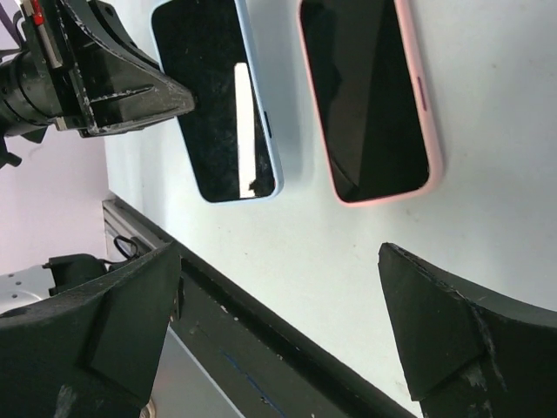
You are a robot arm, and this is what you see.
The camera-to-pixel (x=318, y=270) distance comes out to 27.3 centimeters.
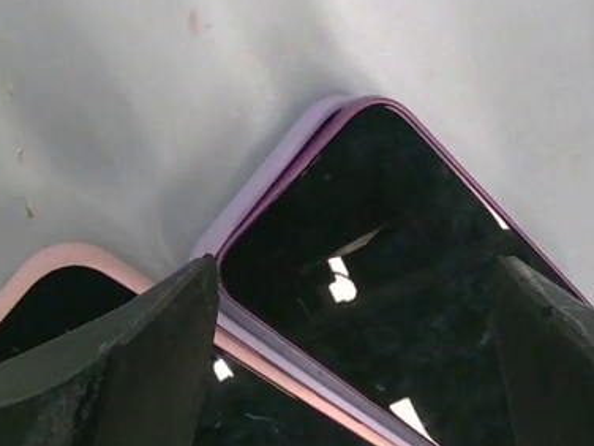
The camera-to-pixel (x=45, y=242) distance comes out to 16.4 centimeters.
